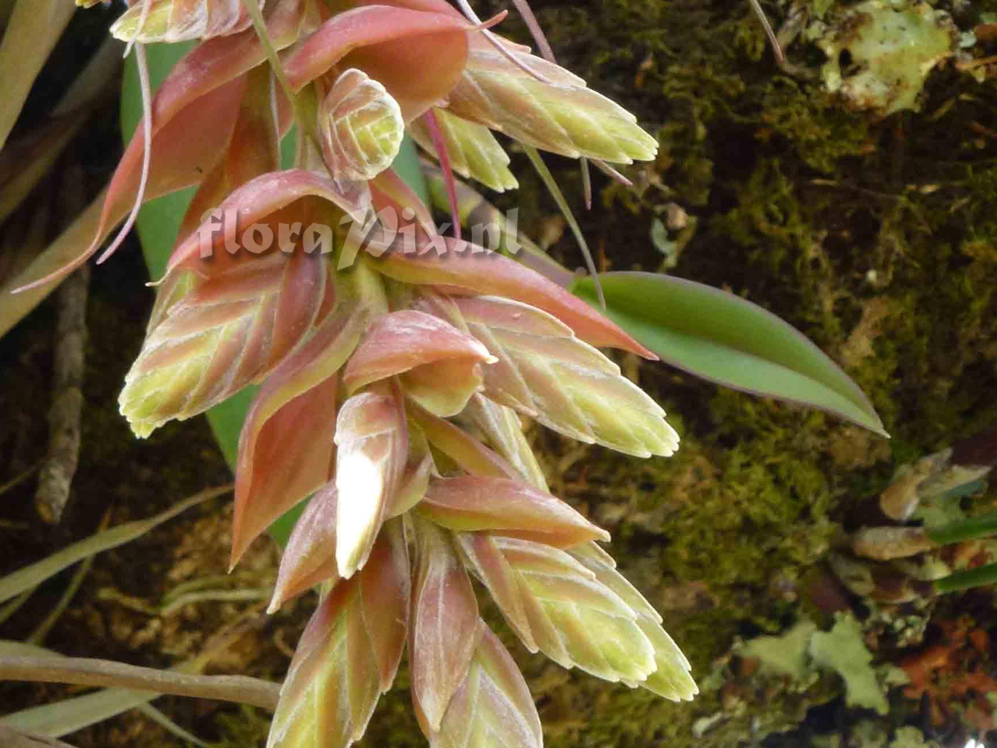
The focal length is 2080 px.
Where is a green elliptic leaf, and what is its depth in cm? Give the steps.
Position in the image: (729, 343)
Edge pixels: (580, 278), (885, 430)
Span in pixels = √((885 - 580)² + (430 - 278)²) = 341 px
Actual span ≈ 7.2 cm
Depth = focal length · actual span / span in pixels = 2080 · 7.2 / 341 = 43.9 cm
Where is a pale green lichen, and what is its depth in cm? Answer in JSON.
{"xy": [895, 28], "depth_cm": 53.1}
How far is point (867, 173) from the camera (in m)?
0.54
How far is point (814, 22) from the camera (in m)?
0.53
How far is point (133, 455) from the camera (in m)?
0.54
